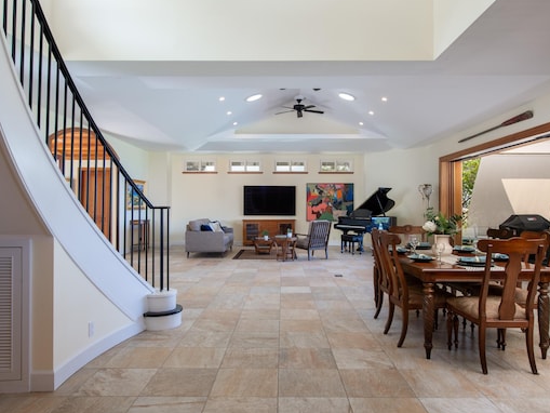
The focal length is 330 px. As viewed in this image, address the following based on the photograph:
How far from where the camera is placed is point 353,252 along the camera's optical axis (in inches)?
361

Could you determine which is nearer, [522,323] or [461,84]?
[522,323]

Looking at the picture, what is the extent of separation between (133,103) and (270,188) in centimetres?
551

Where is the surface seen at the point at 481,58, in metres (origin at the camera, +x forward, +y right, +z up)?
(3.77, 2.35, 1.68)

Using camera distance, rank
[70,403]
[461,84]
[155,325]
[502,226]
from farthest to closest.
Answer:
[502,226], [461,84], [155,325], [70,403]

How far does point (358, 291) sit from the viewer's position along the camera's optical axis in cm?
502

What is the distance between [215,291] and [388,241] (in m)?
2.91

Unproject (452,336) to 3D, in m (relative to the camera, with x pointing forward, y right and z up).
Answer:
(3.27, 1.74, -1.28)

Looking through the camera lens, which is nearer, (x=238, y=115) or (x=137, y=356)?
(x=137, y=356)

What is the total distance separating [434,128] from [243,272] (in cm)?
516

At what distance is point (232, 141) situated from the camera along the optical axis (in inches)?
361

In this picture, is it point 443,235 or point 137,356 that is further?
point 443,235

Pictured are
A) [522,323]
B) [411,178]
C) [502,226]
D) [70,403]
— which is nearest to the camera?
[70,403]

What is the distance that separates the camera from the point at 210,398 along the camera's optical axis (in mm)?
2237

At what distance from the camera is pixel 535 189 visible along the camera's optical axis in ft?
34.5

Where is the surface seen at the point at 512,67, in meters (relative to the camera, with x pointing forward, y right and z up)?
(3.96, 2.84, 1.66)

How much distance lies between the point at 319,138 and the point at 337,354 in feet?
23.3

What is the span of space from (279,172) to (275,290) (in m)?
6.09

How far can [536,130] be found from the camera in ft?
16.9

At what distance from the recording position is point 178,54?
384 cm

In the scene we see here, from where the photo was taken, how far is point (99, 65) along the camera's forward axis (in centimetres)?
396

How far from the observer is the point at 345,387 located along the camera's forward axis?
2357 mm

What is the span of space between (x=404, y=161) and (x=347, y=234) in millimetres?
2878
